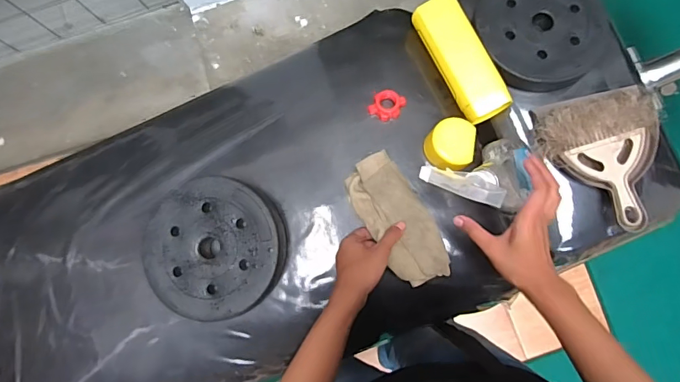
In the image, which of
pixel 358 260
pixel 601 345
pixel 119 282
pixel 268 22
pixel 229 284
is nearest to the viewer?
pixel 601 345

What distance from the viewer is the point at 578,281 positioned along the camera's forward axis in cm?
119.4

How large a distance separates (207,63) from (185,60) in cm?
9.2

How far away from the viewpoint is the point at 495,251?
48.2 centimetres

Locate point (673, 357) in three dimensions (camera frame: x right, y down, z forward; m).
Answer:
(0.996, 0.497, 1.322)

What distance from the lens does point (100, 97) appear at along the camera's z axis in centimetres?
136.1

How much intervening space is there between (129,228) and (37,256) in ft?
0.501

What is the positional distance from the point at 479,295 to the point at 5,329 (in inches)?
28.90

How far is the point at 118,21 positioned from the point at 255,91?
1.004 metres

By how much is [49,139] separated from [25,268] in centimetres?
84.5

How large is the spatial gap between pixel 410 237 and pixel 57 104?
1.299 m

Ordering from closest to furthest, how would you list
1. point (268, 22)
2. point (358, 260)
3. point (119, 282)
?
point (358, 260)
point (119, 282)
point (268, 22)

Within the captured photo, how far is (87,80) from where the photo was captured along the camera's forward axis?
1368 mm

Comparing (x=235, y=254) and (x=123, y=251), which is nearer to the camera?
(x=235, y=254)

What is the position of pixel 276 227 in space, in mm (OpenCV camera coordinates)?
(-84, 49, 587)

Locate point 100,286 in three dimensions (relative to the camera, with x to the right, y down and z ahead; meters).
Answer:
(-0.350, 0.139, 0.646)

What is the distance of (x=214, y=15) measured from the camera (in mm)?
1305

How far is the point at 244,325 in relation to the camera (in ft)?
1.995

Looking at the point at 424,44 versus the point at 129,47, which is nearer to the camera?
the point at 424,44

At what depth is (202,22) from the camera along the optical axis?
1.314m

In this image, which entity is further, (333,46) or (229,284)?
(333,46)

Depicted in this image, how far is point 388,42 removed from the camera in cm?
65.2

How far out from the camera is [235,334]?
61.4 cm
